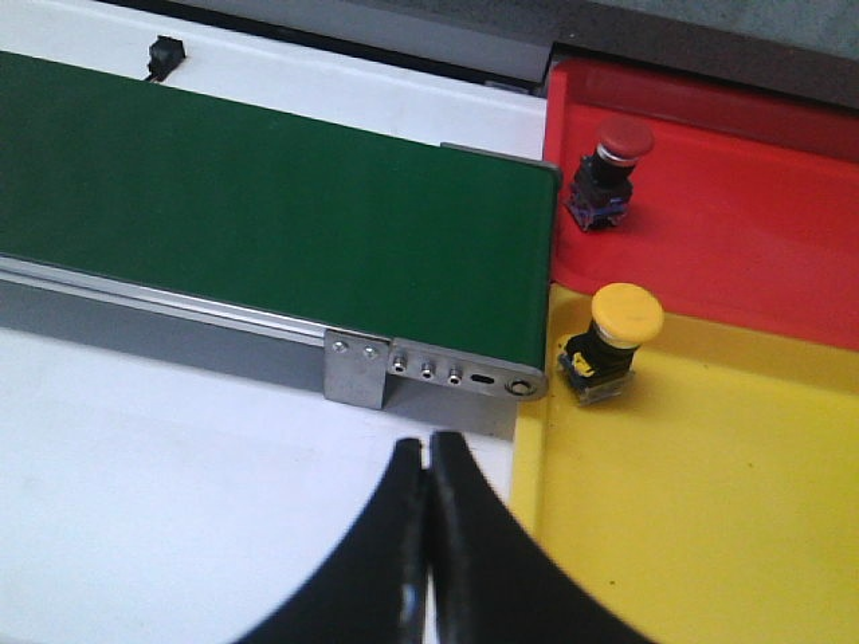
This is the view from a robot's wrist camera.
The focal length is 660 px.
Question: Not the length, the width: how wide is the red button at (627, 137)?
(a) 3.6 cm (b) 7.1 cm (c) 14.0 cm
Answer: (a) 3.6 cm

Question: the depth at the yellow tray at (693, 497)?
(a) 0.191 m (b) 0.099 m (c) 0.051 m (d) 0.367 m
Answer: (d) 0.367 m

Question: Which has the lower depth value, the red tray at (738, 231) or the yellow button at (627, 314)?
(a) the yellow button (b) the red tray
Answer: (a) the yellow button

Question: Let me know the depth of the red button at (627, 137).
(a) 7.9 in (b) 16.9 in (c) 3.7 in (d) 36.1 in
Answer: (b) 16.9 in

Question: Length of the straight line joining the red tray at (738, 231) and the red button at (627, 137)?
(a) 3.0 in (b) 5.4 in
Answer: (b) 5.4 in

